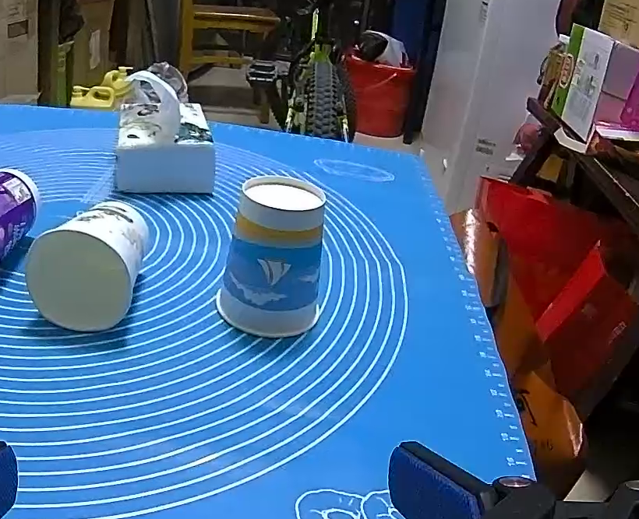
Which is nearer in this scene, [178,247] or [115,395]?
[115,395]

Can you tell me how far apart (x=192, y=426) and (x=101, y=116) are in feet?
1.769

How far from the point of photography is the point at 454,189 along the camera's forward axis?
1.662 m

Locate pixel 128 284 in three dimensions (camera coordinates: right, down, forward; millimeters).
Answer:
(-108, 13, 318)

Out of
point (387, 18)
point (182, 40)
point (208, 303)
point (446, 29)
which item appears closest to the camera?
point (208, 303)

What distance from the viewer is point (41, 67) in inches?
54.24

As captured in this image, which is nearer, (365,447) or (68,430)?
(68,430)

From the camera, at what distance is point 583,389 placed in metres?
0.788

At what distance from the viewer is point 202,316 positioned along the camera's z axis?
1.204 feet

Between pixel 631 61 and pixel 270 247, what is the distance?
0.904m

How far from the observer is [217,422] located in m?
0.289

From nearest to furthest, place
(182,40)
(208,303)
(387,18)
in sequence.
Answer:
1. (208,303)
2. (182,40)
3. (387,18)

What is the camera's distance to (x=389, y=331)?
15.41 inches

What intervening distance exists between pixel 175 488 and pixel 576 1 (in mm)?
1353

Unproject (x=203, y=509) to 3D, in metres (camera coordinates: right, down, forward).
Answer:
(-0.049, 0.112, 0.240)

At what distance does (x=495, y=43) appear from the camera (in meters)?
1.437

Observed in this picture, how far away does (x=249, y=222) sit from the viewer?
1.110 feet

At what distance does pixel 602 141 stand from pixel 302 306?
2.546 feet

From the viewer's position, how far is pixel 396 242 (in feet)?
1.678

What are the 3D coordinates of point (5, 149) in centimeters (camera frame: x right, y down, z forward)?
(-34.0, -13.0, 57.1)

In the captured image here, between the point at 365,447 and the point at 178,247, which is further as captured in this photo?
the point at 178,247

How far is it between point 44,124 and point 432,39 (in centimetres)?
182.3

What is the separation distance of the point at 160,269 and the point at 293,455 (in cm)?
18.6
